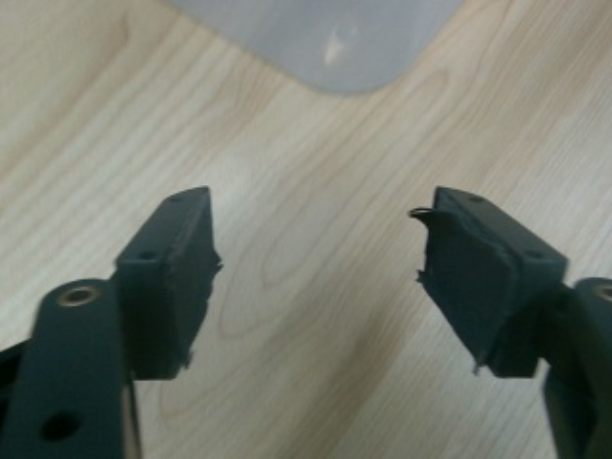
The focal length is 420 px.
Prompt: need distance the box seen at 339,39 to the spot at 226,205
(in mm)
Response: about 82 millimetres

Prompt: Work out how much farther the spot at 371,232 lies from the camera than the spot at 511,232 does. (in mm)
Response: about 57 millimetres

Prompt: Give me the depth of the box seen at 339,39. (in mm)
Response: about 167 millimetres

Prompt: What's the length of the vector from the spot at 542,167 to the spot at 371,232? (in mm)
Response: about 63 millimetres

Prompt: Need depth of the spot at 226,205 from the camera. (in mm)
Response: about 148 millimetres

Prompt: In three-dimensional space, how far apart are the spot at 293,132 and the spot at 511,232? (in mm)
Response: about 92 millimetres

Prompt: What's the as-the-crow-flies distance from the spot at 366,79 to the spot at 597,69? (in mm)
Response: about 84 millimetres

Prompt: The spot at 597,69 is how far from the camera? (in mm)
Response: about 154 millimetres

